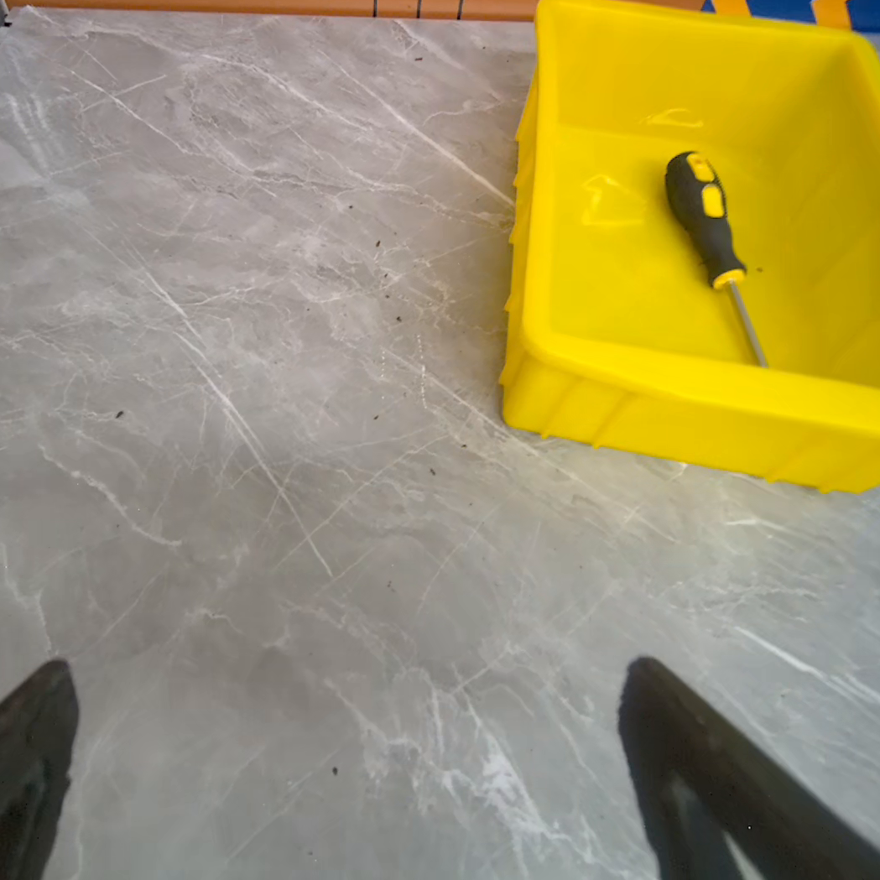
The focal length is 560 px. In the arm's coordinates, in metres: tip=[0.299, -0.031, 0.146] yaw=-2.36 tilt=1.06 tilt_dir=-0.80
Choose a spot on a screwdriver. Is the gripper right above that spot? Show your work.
Screwdriver: pixel (694, 185)
Spot straight below the gripper: (346, 742)
Error right in the image: about 0.196 m
Error up in the image: about 0.248 m
Image right, in the arm's axes = (cos(yaw), sin(yaw)) = (cos(-2.36), sin(-2.36)) = (-0.710, -0.704)
Image up, in the arm's axes = (-sin(yaw), cos(yaw)) = (0.704, -0.710)
Move = error right * image right + error up * image up = 0.196 * (-0.710, -0.704) + 0.248 * (0.704, -0.710) = (0.035, -0.314) m
Goal = tip + move = (0.299, -0.031) + (0.035, -0.314) = (0.334, -0.345) m
Distance to move = sqrt(0.035^2 + (-0.314)^2) = 0.316 m
Lined up (within 0.02 m)? 0.316 >= 0.02, so no
